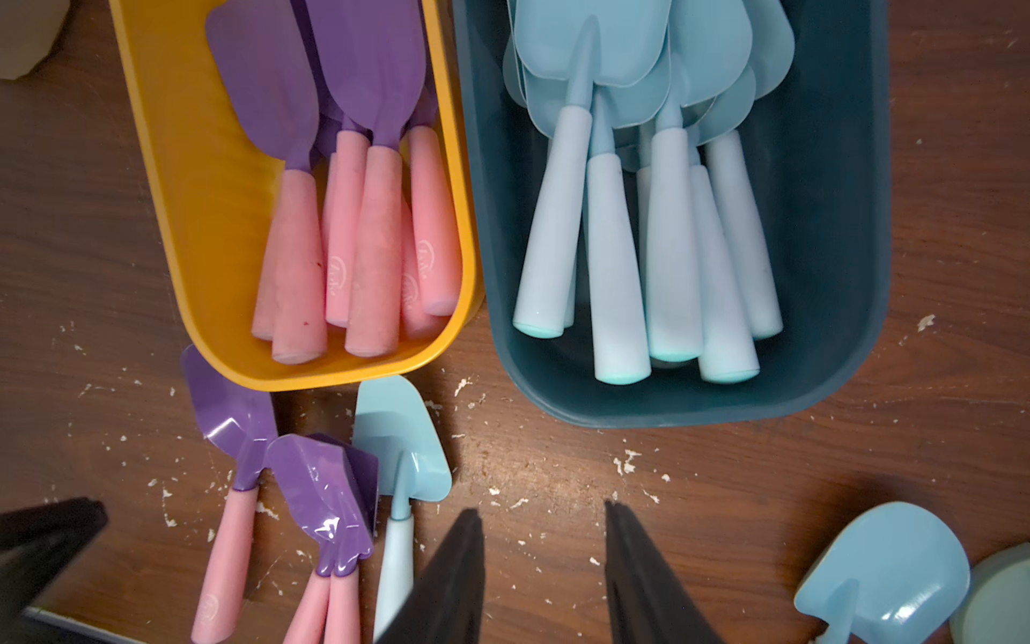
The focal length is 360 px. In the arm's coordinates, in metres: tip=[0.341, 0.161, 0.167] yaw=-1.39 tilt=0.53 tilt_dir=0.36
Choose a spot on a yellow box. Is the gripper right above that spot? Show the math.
Yellow box: at (212, 177)
Where the gripper would land: (545, 416)
Offset right in the picture: about -0.207 m
Offset up in the picture: about 0.141 m
Picture right, in the arm's axes = (cos(yaw), sin(yaw)) = (cos(-1.39), sin(-1.39)) = (0.180, -0.984)
Picture up, in the arm's axes = (-sin(yaw), cos(yaw)) = (0.984, 0.180)
Move = offset right * picture right + offset up * picture up = -0.207 * (0.180, -0.984) + 0.141 * (0.984, 0.180) = (0.101, 0.229) m
Goal = tip + move = (0.341, 0.161) + (0.101, 0.229) = (0.442, 0.390) m
Length of the move = sqrt(0.101^2 + 0.229^2) = 0.250 m
Lined up (within 0.02 m)? 0.250 >= 0.02, so no
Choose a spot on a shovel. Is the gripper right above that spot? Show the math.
Shovel: at (395, 432)
Where the gripper would land: (545, 416)
Offset right in the picture: about -0.103 m
Offset up in the picture: about -0.012 m
Picture right, in the arm's axes = (cos(yaw), sin(yaw)) = (cos(-1.39), sin(-1.39)) = (0.180, -0.984)
Picture up, in the arm's axes = (-sin(yaw), cos(yaw)) = (0.984, 0.180)
Move = offset right * picture right + offset up * picture up = -0.103 * (0.180, -0.984) + (-0.012) * (0.984, 0.180) = (-0.030, 0.099) m
Goal = tip + move = (0.341, 0.161) + (-0.030, 0.099) = (0.311, 0.260) m
Length of the move = sqrt((-0.030)^2 + 0.099^2) = 0.103 m
Lined up (within 0.02 m)? 0.103 >= 0.02, so no
